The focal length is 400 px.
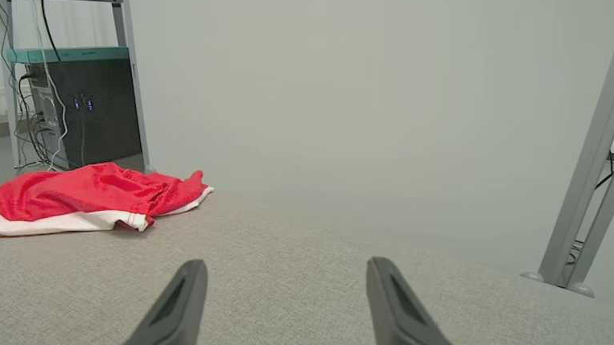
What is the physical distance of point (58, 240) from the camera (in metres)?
0.419

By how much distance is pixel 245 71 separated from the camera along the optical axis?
35.37 inches

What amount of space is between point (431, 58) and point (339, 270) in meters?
0.453

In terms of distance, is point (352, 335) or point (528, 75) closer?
point (352, 335)

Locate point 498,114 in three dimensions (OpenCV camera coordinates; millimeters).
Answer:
(300, -89, 661)

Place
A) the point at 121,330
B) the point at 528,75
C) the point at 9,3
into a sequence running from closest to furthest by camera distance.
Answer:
the point at 121,330 < the point at 528,75 < the point at 9,3

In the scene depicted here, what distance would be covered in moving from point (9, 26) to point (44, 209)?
145.4 cm

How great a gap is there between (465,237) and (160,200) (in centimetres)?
53.5

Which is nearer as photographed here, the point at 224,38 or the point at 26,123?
the point at 224,38

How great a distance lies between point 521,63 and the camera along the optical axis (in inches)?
24.92

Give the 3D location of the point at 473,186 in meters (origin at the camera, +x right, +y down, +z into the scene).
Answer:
(0.285, 0.026, 0.703)

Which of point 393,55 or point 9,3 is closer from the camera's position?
point 393,55

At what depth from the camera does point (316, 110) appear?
32.57 inches

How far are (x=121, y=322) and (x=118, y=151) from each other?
1.817 metres

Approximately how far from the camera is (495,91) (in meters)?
0.658

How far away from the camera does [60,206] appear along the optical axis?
45.8 cm

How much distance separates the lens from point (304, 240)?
453 mm

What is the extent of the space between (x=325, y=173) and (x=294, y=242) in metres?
0.414

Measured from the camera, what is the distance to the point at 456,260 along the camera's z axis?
428 millimetres

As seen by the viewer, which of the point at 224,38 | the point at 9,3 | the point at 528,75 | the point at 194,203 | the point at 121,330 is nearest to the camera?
the point at 121,330

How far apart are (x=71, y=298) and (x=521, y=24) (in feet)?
2.221

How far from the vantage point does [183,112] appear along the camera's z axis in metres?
1.024

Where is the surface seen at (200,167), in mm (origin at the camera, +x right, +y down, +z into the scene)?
(-281, -13, 1044)
